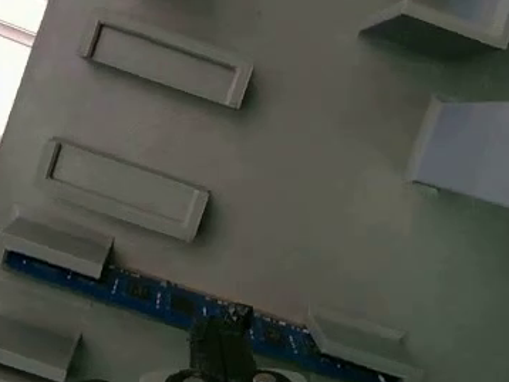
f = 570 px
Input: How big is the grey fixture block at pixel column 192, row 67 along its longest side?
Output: 5.6 centimetres.
